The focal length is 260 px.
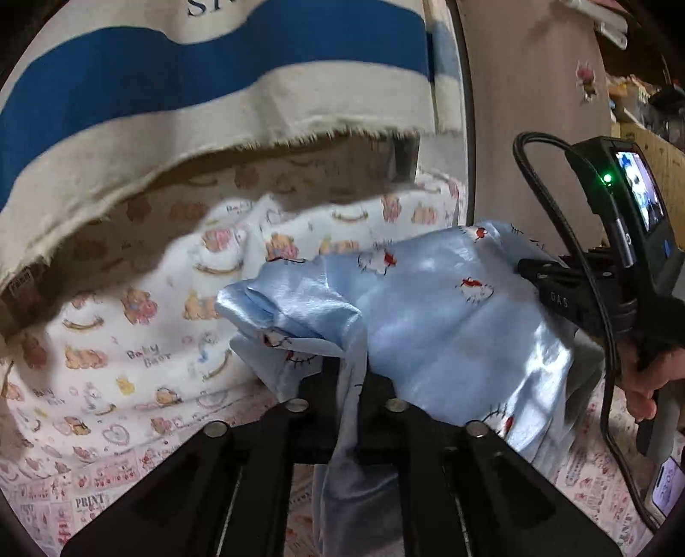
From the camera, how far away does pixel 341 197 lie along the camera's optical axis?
0.267 meters

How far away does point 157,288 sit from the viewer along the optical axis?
0.539 feet

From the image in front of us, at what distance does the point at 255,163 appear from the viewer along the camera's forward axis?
278 millimetres

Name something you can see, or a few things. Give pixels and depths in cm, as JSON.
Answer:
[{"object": "bear-print sheet", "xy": [129, 343], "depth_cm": 15.8}, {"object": "cream-and-blue striped cloth", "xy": [214, 86], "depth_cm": 14.7}, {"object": "pale blue satin pants", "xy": [445, 317], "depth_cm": 13.6}]

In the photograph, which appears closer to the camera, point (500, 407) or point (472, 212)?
point (500, 407)

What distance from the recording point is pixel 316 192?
10.86 inches

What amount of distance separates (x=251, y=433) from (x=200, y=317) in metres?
0.155

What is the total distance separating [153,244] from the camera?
22.8 cm

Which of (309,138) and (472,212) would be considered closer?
(309,138)

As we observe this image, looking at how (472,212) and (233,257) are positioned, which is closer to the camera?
(233,257)

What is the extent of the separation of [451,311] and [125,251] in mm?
306

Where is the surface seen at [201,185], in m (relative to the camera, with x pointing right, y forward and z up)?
(-0.156, 0.248, 0.112)

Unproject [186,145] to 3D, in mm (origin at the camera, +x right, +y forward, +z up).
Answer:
(-121, 158, 110)

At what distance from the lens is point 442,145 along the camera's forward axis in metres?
0.341

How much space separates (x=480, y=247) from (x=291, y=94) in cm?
17.4

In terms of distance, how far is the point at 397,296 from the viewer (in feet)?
0.463

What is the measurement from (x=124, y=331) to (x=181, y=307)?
5.7 centimetres

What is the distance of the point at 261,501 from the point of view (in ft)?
0.133
